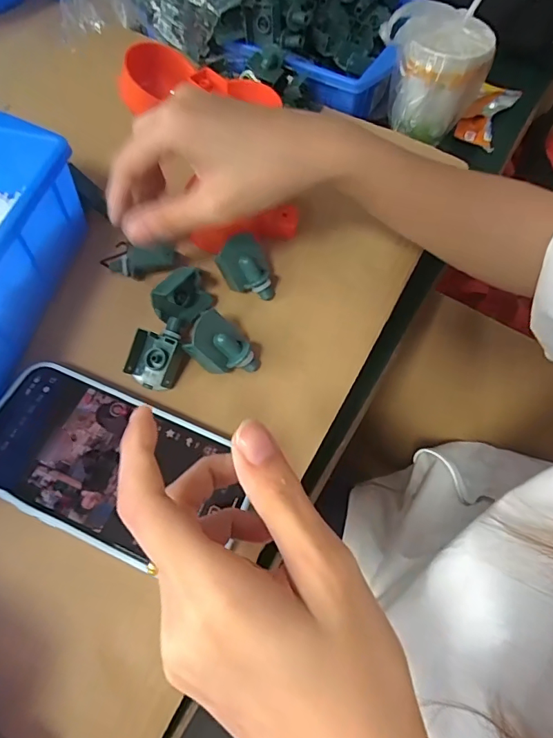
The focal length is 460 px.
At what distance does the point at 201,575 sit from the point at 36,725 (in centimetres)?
14.0

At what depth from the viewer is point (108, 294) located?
305mm

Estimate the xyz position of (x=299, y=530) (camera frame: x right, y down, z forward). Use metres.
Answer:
(0.007, 0.051, 0.149)

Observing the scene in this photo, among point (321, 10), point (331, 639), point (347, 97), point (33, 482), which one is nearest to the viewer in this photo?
point (331, 639)

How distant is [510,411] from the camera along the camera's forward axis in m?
0.462

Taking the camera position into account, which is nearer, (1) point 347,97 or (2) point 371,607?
(2) point 371,607

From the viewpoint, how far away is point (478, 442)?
466mm

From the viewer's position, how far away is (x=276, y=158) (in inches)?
9.03

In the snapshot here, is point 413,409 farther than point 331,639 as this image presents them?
Yes

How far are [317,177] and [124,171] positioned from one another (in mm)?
104

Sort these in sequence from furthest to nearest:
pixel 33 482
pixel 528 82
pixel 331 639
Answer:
pixel 528 82 > pixel 33 482 > pixel 331 639

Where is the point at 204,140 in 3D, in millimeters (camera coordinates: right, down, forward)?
(-36, -113, 219)

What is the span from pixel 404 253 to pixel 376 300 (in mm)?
42

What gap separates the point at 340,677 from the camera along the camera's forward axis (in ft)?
0.453

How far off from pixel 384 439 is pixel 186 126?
1.288 ft

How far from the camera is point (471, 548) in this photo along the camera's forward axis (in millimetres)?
283

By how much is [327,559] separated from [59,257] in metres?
0.251

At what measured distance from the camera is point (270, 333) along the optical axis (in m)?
0.299

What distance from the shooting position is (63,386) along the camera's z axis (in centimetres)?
26.0

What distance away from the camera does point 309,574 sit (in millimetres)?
147

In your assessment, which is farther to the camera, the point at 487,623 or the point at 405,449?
the point at 405,449

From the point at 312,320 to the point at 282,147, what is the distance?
114 millimetres

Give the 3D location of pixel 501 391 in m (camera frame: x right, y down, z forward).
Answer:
(0.222, 0.021, 0.461)
